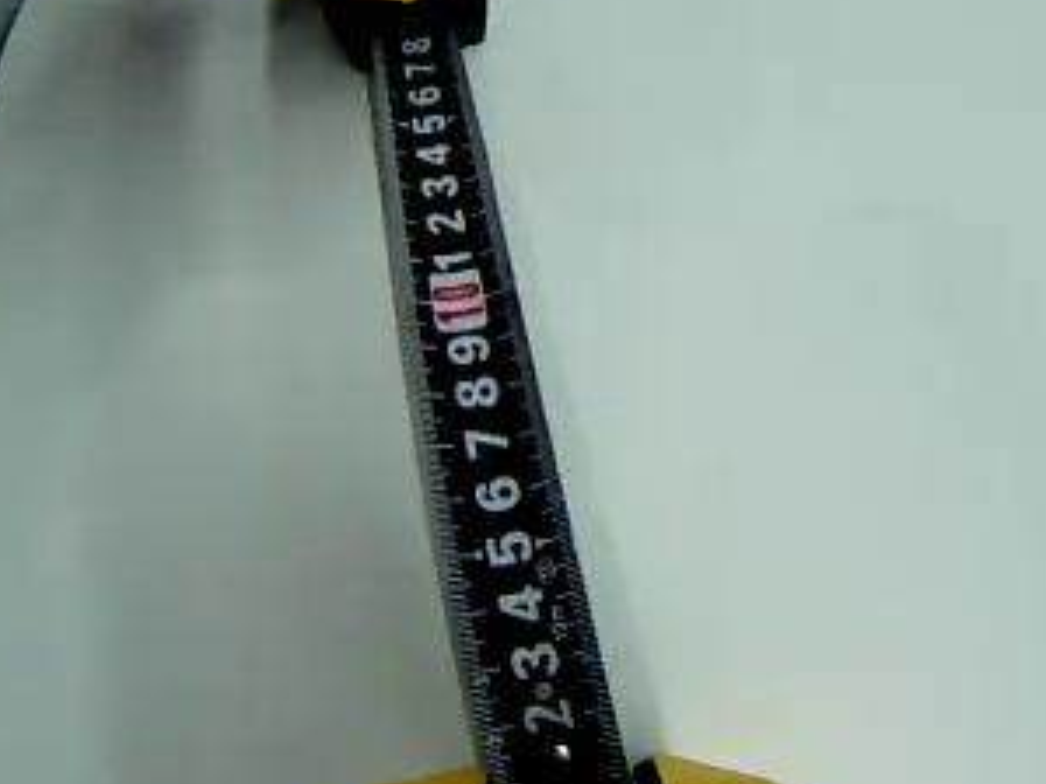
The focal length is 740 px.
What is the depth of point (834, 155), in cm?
16.4
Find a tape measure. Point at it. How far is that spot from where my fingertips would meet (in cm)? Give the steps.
Where the fingertips would meet: at (604, 755), depth ≈ 12.5 cm
Tape measure: at (512, 582), depth ≈ 12.2 cm
Ahead = object depth − fingertip depth = 12.2 − 12.5 = -0.3 cm
Right of the fingertips ≈ -1.6 cm
Down from the fingertips ≈ -3.4 cm
Straight-line distance = √(ahead² + right² + down²) = √((-0.3)² + (-1.6)² + (-3.4)²) = 3.8 cm
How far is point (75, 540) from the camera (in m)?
0.146
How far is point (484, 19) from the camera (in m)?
0.174
